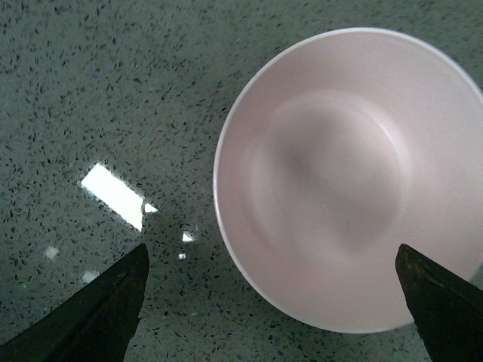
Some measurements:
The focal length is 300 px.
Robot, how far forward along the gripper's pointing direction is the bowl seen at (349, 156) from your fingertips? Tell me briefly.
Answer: It's 73 millimetres.
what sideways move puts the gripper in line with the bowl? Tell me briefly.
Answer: Just about 50 millimetres right.
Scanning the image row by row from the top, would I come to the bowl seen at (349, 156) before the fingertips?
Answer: Yes.
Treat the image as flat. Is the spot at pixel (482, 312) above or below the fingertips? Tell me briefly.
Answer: The spot at pixel (482, 312) appears below the fingertips in the image.
